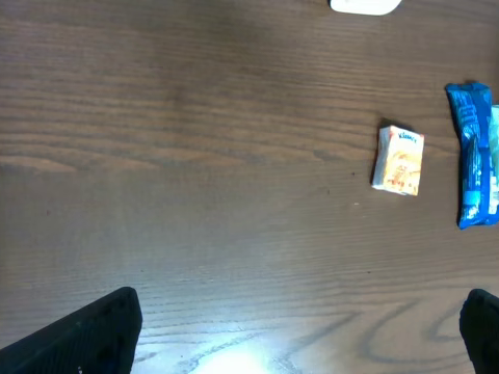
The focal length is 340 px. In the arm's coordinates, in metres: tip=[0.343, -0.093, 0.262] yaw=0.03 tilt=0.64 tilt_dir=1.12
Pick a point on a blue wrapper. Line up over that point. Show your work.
Blue wrapper: pixel (470, 98)
Spot straight below the gripper: (212, 244)
Gap right in the picture ≈ 0.323 m
Gap up in the picture ≈ 0.187 m
Picture right, in the arm's axes = (cos(yaw), sin(yaw)) = (cos(0.03), sin(0.03)) = (1.000, 0.030)
Picture up, in the arm's axes = (-sin(yaw), cos(yaw)) = (-0.030, 1.000)
Move = gap right × picture right + gap up × picture up = 0.323 × (1.000, 0.030) + 0.187 × (-0.030, 1.000) = (0.317, 0.197) m
Goal = tip + move = (0.343, -0.093) + (0.317, 0.197) = (0.660, 0.104) m
Distance to move = √(0.317² + 0.197²) = 0.373 m
Lined up already (within 0.02 m)? 0.373 ≥ 0.02, so no
